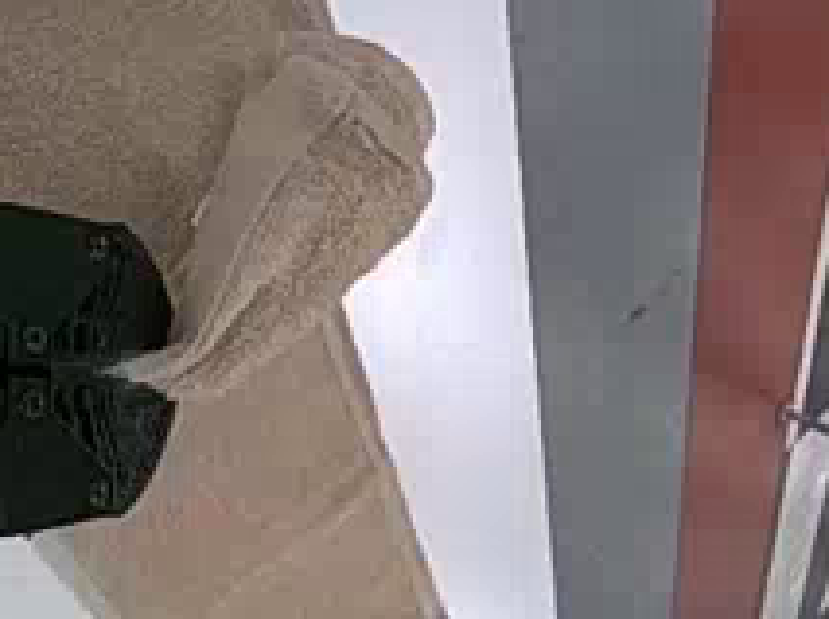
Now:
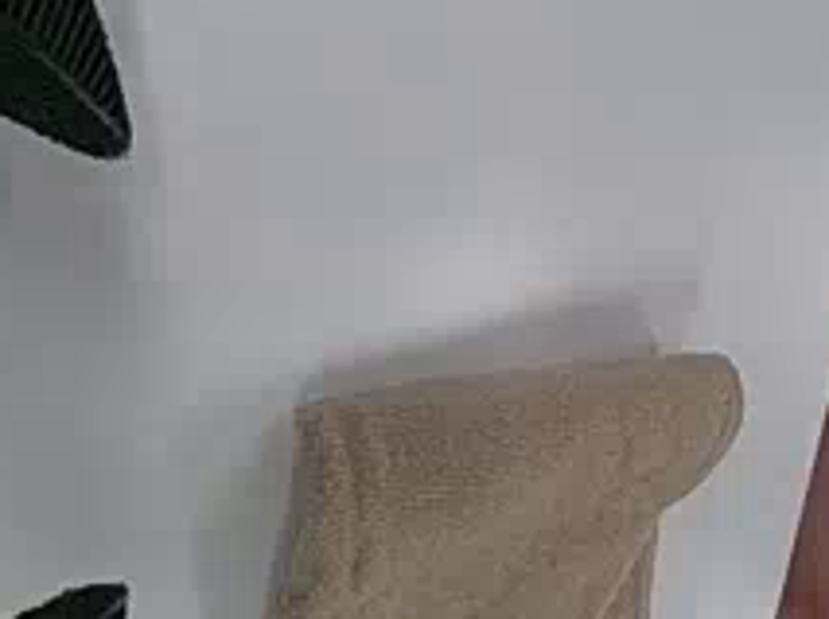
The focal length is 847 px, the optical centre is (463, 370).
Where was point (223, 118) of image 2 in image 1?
out of view
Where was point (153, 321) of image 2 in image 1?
out of view
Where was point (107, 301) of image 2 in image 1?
out of view
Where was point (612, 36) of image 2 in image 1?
out of view
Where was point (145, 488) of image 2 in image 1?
out of view
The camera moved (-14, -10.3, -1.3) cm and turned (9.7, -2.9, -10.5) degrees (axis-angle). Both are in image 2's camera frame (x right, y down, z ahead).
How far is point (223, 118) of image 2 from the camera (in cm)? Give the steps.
In image 1: out of view, so can't triangulate
Depth by eye ≈ 21.5 cm
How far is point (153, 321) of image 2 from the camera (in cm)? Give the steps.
In image 1: out of view, so can't triangulate
Depth by eye ≈ 22.5 cm
